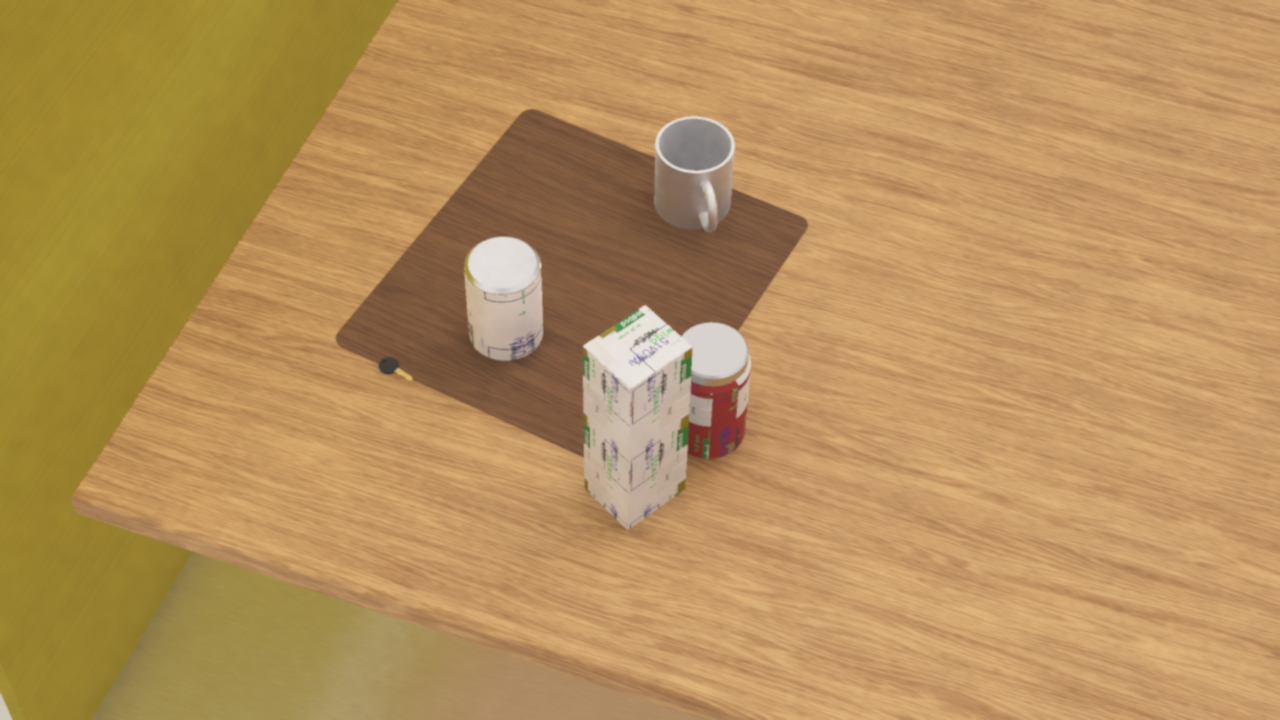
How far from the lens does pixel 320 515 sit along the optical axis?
6.501ft

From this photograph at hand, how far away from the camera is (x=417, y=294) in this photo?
2.153 meters

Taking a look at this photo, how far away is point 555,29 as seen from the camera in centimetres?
240.8

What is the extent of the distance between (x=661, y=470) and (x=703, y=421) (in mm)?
67

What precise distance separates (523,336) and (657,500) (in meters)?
0.224

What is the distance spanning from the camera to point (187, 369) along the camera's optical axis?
208.9 centimetres

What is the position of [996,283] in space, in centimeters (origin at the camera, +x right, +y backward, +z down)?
(36.8, -217.5, -7.9)

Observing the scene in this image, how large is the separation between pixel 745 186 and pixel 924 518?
456 millimetres

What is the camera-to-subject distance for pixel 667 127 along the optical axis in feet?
7.183

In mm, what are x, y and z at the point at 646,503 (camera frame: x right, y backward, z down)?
(6, -1966, 134)

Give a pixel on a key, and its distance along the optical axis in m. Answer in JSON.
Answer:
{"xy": [392, 368], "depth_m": 2.088}

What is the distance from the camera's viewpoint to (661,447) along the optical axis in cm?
191.6

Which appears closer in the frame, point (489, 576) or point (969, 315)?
point (489, 576)

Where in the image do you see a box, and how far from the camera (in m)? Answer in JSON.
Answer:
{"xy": [636, 416], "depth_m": 1.846}

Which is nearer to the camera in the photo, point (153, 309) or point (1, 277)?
point (1, 277)

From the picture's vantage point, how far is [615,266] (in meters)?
2.181

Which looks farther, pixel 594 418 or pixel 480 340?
pixel 480 340

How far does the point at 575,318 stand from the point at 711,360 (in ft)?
0.787

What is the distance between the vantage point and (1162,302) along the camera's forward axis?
85.11 inches
